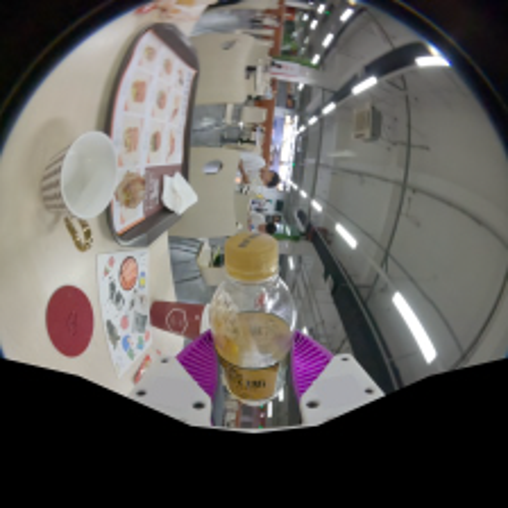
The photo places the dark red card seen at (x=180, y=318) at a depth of 14.0 inches.
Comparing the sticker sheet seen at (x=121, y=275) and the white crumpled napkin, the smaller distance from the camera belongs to the sticker sheet.
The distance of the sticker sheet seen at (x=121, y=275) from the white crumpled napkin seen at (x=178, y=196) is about 8.3 inches.
